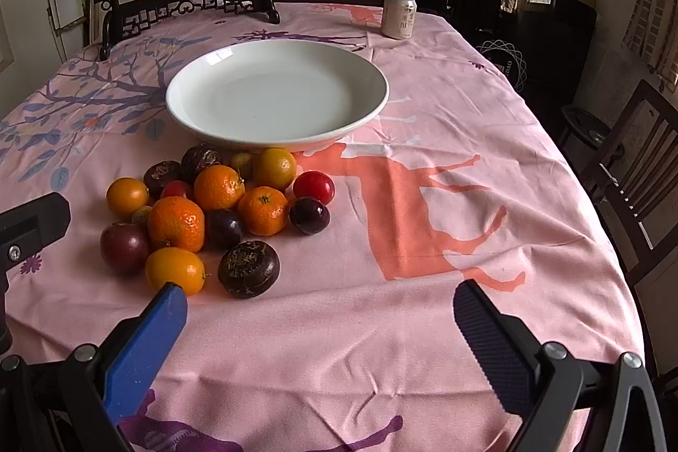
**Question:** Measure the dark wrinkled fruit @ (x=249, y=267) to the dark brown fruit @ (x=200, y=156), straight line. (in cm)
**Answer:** Straight line: 10.9 centimeters.

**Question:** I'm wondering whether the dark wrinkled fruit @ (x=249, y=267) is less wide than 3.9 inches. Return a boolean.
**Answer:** true

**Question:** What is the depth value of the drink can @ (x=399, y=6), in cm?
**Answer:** The camera is 52.3 centimeters from the drink can @ (x=399, y=6).

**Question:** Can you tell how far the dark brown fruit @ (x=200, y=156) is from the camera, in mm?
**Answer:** Estimated at 251 millimeters.

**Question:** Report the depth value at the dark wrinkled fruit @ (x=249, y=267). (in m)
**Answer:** That's 0.195 meters.

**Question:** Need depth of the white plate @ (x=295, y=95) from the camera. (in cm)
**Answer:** 37.6 centimeters or so.

